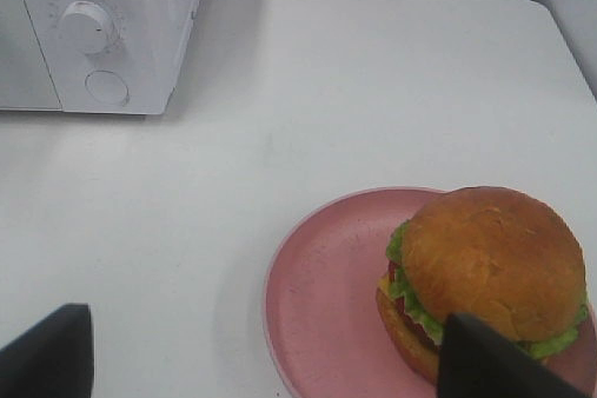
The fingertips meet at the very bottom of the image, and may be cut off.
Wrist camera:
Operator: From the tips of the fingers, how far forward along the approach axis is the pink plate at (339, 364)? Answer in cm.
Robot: 20.3 cm from the fingertips.
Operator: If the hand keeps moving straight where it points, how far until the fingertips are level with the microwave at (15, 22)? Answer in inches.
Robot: Looks like 15.4 in.
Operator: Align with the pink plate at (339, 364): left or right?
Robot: right
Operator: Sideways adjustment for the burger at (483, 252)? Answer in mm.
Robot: From here, 105 mm right.
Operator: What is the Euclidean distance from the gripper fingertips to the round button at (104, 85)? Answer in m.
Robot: 0.441 m away.
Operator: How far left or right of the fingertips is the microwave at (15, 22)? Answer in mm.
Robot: 198 mm left, approximately.
